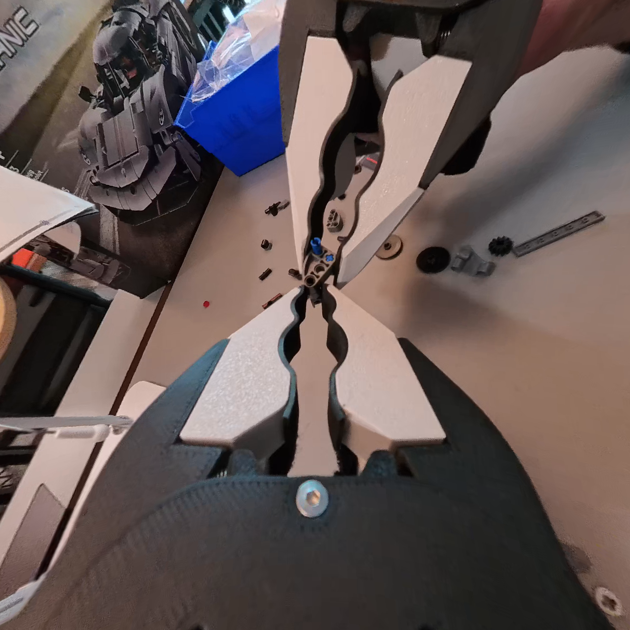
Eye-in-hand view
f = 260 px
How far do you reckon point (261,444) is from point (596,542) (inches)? 6.4 inches.
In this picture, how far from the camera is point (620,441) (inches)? 5.0 inches.
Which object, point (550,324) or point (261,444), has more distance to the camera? Point (550,324).
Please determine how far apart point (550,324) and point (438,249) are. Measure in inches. 3.4 inches.
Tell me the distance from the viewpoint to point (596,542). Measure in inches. 4.7 inches.
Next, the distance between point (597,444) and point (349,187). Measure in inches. 10.8 inches.
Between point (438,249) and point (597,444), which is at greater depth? Point (438,249).
